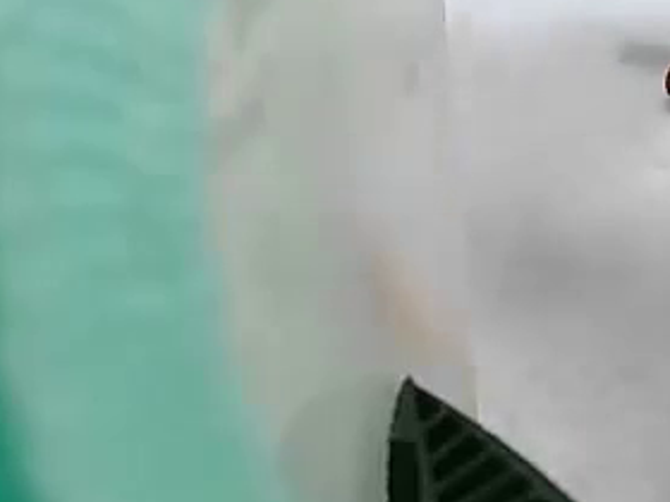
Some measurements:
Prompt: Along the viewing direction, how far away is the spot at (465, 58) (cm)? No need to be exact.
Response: about 38 cm

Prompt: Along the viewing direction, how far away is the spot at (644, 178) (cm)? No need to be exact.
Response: about 31 cm

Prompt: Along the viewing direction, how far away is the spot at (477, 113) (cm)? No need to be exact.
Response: about 35 cm

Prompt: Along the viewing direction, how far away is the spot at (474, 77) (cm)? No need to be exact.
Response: about 37 cm

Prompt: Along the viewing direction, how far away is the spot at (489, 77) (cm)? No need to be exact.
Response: about 37 cm

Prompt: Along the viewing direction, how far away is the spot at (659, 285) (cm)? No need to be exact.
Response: about 29 cm

